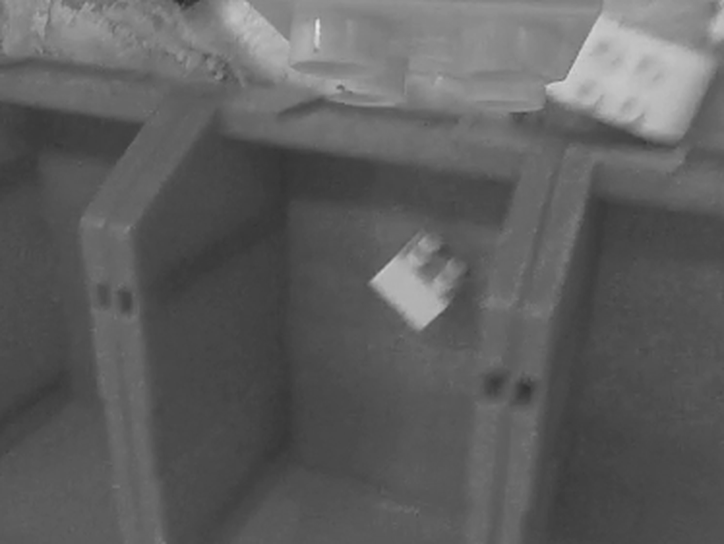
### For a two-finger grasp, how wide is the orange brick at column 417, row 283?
3 cm.

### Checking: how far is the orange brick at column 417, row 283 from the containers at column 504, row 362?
10 cm.

